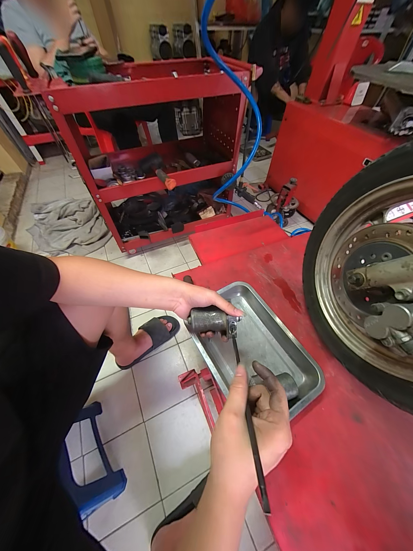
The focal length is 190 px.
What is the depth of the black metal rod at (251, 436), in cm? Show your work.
Endpoints: (234, 336), (267, 515)
Physical size ≈ 24.6 cm
Size in pixels = √((267 - 234)² + (515 - 336)²) = 182 px
Depth = focal length × physical size / size in pixels = 190 × 24.6 / 182 = 25.7 cm
